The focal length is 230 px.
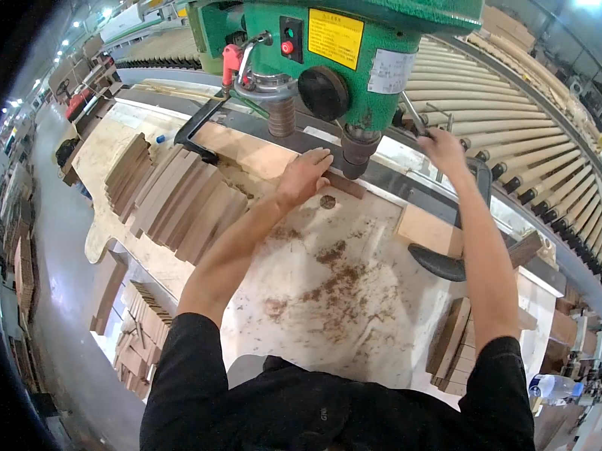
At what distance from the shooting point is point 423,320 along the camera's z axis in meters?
0.403

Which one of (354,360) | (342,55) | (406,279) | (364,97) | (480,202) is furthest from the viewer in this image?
(406,279)

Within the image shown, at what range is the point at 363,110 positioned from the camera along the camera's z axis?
26.5 centimetres

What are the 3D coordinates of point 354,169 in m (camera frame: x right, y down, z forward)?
(0.101, -0.108, 0.424)

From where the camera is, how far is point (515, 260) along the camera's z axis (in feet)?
1.259

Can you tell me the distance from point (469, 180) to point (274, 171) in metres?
0.399

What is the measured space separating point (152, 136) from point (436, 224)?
2.982 feet

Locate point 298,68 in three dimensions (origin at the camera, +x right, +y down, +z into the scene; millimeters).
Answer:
(-13, -232, 287)

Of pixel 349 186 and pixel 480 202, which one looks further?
pixel 349 186

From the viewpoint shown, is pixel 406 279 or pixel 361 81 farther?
pixel 406 279

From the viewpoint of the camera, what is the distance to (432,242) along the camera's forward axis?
1.387ft

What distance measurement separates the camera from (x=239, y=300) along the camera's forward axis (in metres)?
0.447

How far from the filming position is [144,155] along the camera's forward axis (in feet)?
1.686

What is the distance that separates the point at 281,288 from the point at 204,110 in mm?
547

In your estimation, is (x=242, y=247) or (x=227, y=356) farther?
(x=227, y=356)

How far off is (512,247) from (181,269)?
803mm

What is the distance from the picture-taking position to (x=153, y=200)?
0.378 metres

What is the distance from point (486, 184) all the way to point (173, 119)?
0.943 m

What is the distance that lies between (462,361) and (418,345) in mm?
102

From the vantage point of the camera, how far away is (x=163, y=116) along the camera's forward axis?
65.7 centimetres

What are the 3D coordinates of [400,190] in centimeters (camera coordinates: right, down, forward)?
(21.9, -8.0, 47.5)

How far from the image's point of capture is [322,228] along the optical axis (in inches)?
19.16

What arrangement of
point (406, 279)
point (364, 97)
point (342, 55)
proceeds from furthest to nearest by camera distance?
point (406, 279), point (364, 97), point (342, 55)
